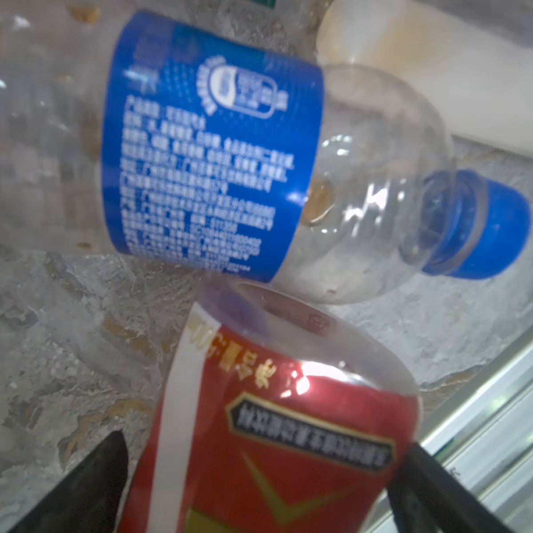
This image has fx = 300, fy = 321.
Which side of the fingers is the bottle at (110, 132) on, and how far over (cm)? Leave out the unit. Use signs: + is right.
-3.0
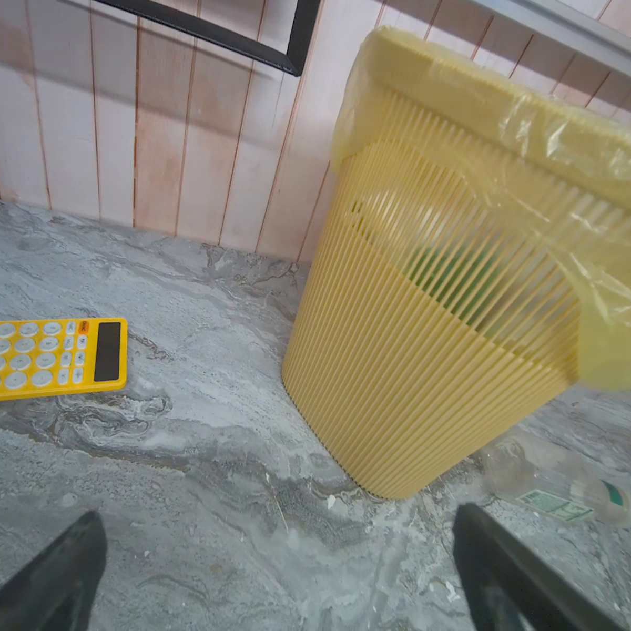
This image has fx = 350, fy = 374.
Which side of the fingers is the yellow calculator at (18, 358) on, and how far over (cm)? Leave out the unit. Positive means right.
-23.5
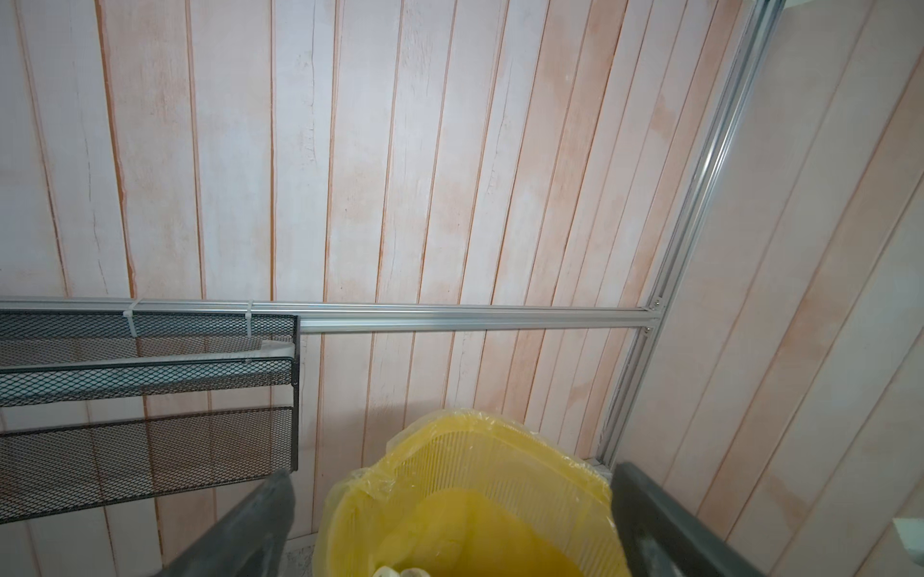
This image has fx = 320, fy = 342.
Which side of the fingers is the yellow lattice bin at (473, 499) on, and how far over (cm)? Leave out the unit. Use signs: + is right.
2.4
